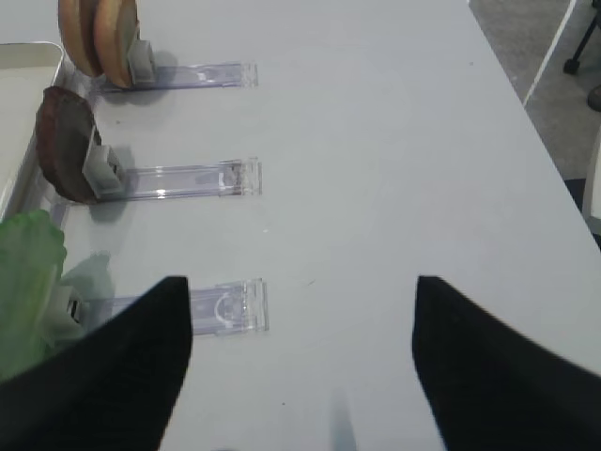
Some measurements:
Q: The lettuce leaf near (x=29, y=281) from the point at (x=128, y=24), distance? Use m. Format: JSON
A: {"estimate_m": 0.253}
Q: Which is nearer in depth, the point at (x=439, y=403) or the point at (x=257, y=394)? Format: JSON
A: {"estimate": "point at (x=439, y=403)"}
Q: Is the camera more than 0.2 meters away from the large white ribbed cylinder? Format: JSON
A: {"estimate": null}
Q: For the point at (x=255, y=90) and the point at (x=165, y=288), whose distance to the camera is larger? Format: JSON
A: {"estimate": "point at (x=255, y=90)"}
